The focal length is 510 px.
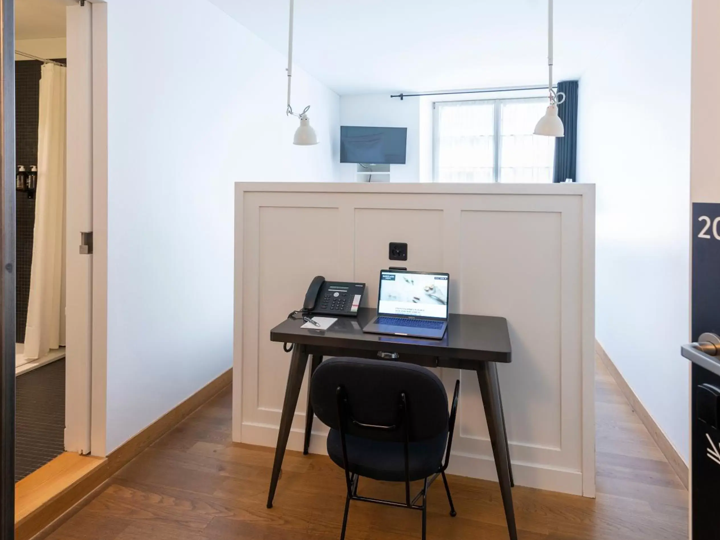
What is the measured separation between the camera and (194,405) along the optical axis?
3.23 metres

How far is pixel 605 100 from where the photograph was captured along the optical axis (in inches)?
183

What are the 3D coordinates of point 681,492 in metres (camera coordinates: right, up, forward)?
(1.45, -1.01, 2.34)

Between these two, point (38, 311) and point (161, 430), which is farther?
point (38, 311)

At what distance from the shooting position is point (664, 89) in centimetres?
286

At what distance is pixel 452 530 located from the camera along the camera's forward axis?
6.75 ft

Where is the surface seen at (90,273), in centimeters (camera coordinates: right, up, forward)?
(-131, -2, 242)

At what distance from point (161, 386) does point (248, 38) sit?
2.85 m

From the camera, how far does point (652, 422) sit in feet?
9.66

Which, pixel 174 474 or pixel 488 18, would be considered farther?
pixel 488 18

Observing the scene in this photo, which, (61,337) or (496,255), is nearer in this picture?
(496,255)

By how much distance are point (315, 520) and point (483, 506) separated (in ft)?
2.40

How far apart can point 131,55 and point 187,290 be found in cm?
140

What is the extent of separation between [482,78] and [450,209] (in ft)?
13.8

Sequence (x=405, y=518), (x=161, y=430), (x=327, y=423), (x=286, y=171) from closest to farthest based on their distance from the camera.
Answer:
1. (x=327, y=423)
2. (x=405, y=518)
3. (x=161, y=430)
4. (x=286, y=171)

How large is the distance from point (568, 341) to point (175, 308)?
2.20 meters

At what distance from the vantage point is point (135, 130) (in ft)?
8.55

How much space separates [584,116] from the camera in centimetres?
585

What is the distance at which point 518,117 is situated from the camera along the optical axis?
6.85 metres

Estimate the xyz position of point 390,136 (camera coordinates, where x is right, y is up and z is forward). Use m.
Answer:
(0.40, 1.76, 6.70)

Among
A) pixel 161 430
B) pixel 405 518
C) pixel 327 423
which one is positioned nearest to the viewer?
pixel 327 423

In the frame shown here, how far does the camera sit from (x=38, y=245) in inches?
146

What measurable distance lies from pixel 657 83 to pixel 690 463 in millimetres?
2633
